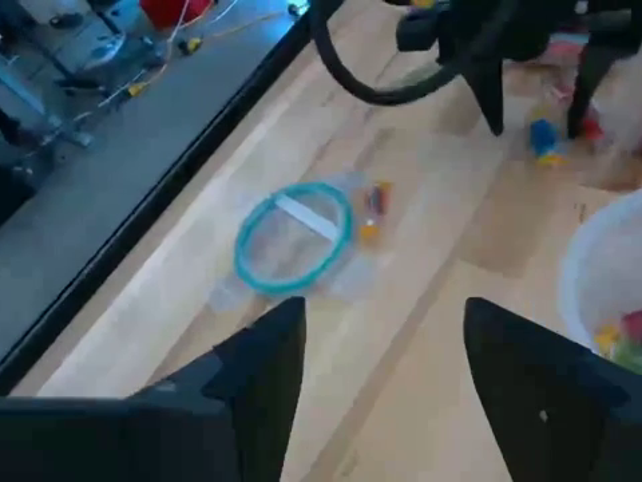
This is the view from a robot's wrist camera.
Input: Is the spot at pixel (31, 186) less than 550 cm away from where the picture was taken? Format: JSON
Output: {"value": true}
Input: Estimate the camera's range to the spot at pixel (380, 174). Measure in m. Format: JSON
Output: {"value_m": 0.358}
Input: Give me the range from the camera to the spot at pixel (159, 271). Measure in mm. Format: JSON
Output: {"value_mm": 398}
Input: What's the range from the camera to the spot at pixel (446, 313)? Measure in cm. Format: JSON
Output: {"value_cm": 26.6}
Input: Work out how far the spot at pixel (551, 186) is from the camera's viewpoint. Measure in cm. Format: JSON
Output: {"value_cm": 28.7}
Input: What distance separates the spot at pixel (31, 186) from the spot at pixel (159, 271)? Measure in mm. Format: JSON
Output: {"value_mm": 2313}
